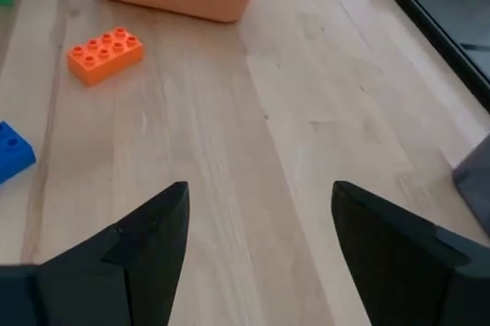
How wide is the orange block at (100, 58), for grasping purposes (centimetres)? Somewhere near 3.5 centimetres.
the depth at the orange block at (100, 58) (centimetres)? 31.0 centimetres, roughly.
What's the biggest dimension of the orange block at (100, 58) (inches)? I'd say 2.6 inches.
